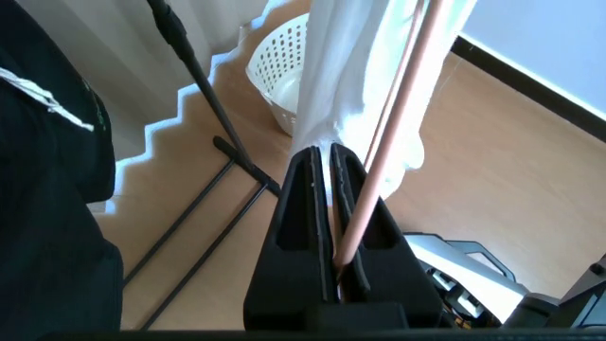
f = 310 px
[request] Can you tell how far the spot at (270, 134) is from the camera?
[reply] Around 127.1 centimetres.
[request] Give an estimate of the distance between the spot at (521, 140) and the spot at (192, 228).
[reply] Around 133.7 centimetres.
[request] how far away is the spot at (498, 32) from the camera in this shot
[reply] Around 119.3 centimetres.
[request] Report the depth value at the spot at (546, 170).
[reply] Around 119.9 centimetres.
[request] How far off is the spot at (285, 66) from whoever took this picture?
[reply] Around 122.9 centimetres.
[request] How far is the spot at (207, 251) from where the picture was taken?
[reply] Around 113.2 centimetres.
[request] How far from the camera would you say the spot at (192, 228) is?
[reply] Around 116.4 centimetres.
